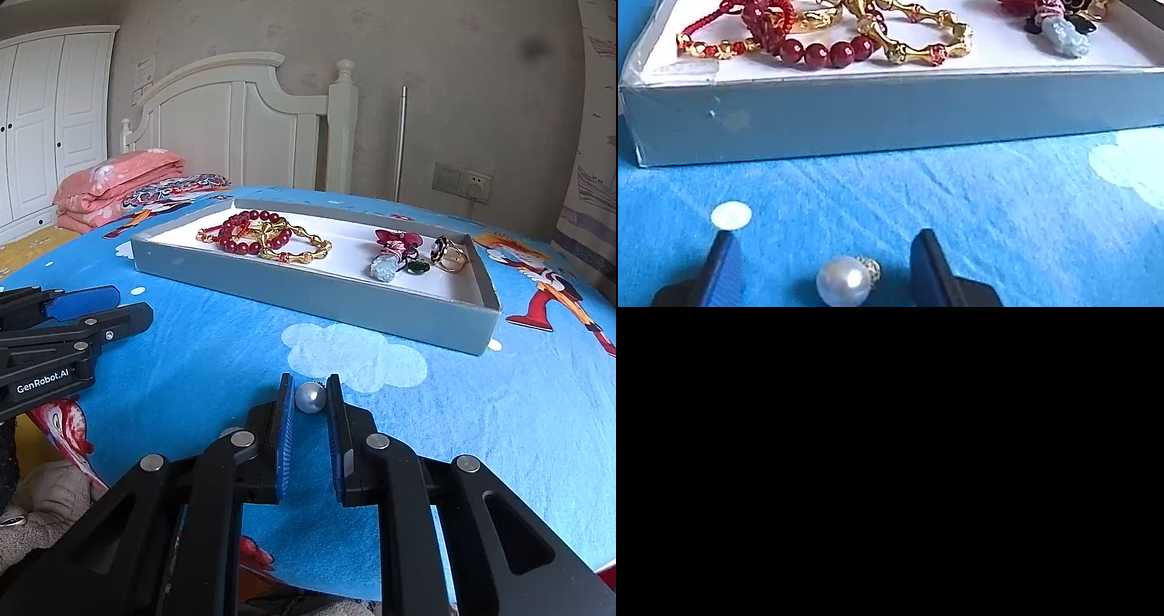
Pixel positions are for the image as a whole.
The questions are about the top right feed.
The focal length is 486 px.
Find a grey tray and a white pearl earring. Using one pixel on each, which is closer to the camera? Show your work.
Grey tray: pixel (939, 112), depth: about 16.3 cm
White pearl earring: pixel (836, 283), depth: about 11.3 cm
Comparison: 11.3 < 16.3
Closer: white pearl earring
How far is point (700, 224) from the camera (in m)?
0.141
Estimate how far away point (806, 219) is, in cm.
14.4
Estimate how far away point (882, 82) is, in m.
0.152
